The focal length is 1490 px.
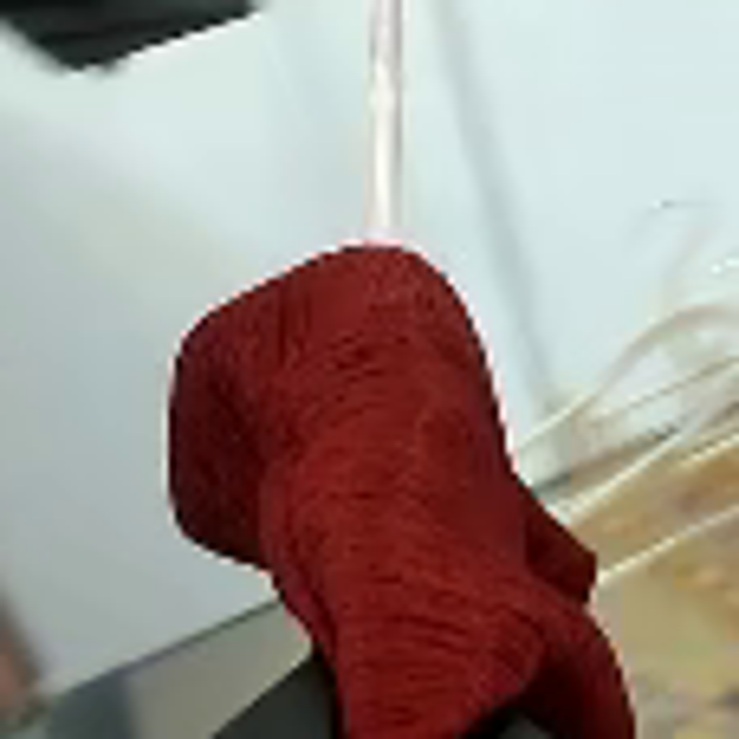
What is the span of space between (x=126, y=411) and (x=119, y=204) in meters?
0.165

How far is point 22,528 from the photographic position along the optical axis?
3.931 feet

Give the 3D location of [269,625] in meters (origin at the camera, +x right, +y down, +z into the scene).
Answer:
(-0.080, 0.204, 1.171)

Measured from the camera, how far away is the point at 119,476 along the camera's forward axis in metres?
1.205

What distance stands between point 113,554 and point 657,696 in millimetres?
513

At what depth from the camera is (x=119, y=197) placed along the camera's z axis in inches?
45.25

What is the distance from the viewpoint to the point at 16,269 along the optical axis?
114.7 centimetres

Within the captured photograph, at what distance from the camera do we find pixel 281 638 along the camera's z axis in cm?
114.5

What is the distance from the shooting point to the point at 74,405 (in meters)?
1.183

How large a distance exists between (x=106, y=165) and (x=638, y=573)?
0.499 meters

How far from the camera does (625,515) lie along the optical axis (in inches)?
43.16

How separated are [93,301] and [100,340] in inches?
1.24

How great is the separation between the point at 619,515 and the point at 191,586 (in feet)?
1.217

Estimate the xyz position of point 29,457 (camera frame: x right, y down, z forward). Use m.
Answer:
(-0.272, 0.070, 1.186)

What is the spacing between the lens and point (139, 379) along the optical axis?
1188 mm

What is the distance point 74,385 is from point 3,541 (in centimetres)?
14.2

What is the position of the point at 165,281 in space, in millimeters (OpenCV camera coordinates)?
(-160, -68, 1173)

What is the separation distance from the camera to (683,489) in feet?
3.627
